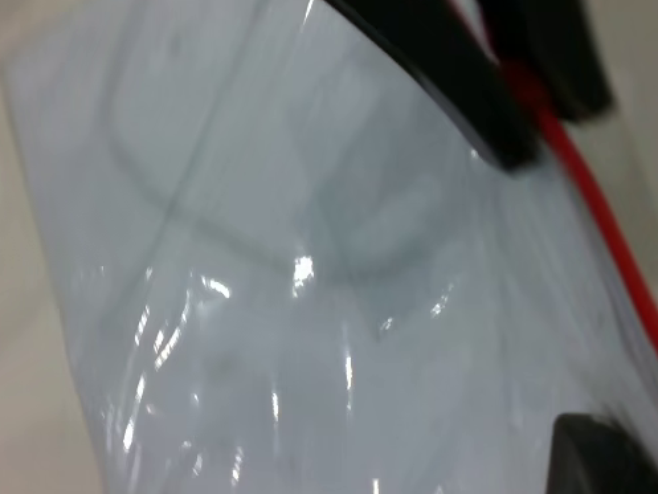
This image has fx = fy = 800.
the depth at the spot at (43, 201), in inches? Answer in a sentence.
In this image, the depth of the spot at (43, 201) is roughly 12.9 in.
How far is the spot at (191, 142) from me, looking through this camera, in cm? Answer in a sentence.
The spot at (191, 142) lies at roughly 29.3 cm from the camera.
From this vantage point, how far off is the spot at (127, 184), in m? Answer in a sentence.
The spot at (127, 184) is at a depth of 0.312 m.
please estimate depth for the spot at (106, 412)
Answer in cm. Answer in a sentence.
The range from the camera to the spot at (106, 412) is 27.6 cm.
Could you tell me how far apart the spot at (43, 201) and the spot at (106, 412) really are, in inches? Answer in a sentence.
The estimated distance from the spot at (106, 412) to the spot at (43, 201) is 4.0 in.
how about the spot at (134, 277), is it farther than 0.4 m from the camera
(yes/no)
No
